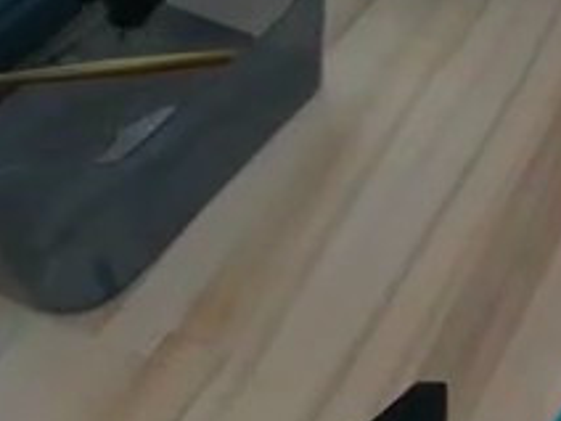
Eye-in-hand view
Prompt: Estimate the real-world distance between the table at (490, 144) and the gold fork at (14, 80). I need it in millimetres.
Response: 197 millimetres

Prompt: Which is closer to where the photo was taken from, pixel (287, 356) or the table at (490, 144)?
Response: Pixel (287, 356)

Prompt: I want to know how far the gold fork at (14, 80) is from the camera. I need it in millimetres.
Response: 370 millimetres

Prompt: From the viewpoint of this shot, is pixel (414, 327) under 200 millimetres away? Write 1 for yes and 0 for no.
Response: 0

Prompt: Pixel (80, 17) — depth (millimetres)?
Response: 466 millimetres

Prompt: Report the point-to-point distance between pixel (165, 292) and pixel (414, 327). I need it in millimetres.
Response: 97 millimetres

